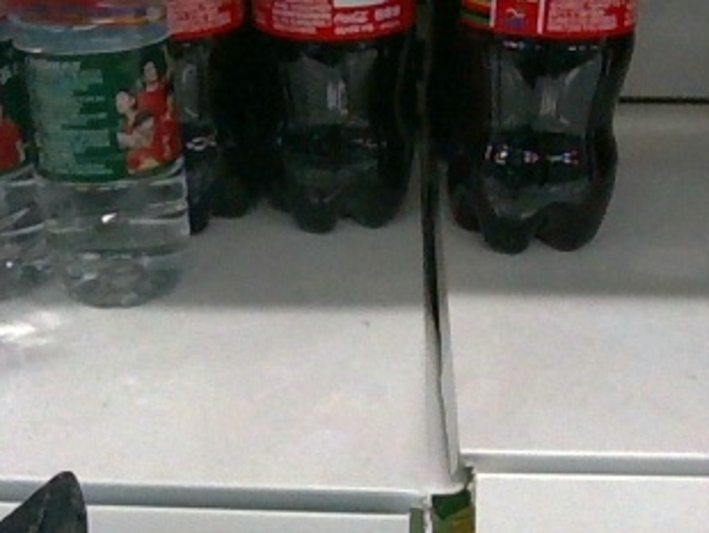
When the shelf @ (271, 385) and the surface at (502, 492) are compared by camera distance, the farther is the shelf @ (271, 385).
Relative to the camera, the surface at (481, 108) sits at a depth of 16.4 in.
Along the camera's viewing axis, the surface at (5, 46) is 14.6 in out.
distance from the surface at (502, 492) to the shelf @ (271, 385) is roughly 4.1 in
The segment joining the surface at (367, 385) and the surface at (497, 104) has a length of 5.5 in.
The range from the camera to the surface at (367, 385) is 14.2 in.
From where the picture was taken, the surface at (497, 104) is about 16.1 in away.
